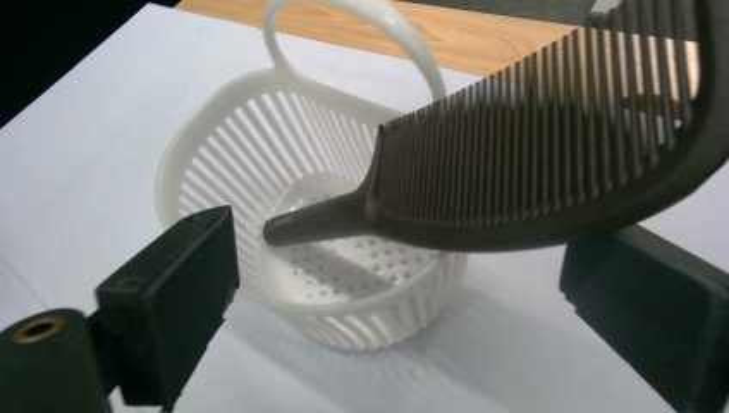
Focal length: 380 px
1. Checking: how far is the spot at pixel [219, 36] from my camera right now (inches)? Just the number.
15.2
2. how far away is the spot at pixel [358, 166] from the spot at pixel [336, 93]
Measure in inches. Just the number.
2.3
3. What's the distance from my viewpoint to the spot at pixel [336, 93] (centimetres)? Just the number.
16.3
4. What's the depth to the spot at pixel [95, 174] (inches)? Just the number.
12.6
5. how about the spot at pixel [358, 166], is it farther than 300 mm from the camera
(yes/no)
no
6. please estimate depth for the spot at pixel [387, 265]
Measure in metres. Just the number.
0.215
